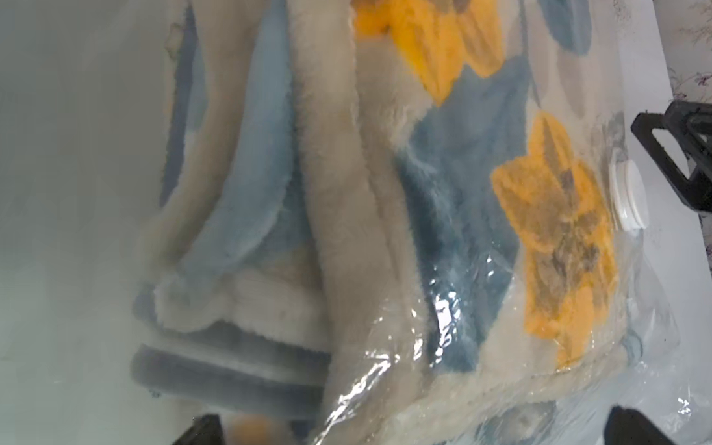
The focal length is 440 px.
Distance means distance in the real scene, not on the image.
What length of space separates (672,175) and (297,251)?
319 mm

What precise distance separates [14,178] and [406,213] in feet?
0.516

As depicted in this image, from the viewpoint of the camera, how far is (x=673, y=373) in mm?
479

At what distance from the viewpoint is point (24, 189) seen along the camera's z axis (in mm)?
194

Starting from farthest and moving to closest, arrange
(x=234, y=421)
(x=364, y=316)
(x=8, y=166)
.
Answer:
(x=8, y=166)
(x=234, y=421)
(x=364, y=316)

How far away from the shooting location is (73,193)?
20.1cm

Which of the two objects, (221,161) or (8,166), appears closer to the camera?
(221,161)

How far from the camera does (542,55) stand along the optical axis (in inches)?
7.67

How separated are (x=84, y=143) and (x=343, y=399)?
0.156m

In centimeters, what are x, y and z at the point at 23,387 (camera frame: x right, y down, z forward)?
(-12.0, 5.6, 18.8)

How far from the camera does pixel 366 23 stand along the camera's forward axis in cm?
13.6

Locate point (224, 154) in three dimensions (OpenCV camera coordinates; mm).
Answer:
(-38, -19, 136)

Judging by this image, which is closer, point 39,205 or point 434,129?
point 434,129

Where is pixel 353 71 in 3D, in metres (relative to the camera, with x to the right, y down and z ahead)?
(0.000, -0.044, 0.133)

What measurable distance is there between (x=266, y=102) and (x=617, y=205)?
0.674 ft

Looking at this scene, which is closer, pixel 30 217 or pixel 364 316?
pixel 364 316

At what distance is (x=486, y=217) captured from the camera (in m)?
0.158

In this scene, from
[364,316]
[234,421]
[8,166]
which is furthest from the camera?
[8,166]

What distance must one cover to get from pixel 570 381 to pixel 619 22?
1.682 ft

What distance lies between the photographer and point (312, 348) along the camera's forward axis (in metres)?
0.139

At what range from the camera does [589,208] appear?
0.682 feet

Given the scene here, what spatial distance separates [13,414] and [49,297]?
39mm

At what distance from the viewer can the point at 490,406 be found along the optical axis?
0.553 ft
